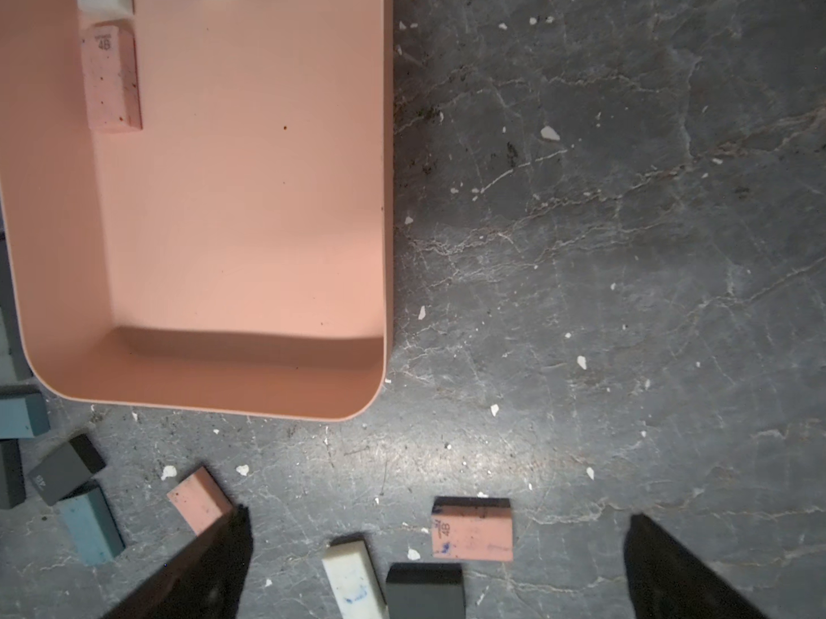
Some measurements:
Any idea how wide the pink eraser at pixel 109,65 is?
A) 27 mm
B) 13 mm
A
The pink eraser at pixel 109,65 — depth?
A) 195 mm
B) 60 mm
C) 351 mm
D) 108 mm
A
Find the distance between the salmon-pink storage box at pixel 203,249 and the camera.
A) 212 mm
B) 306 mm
A
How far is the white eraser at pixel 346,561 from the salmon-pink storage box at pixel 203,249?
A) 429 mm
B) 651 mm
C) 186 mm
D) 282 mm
C
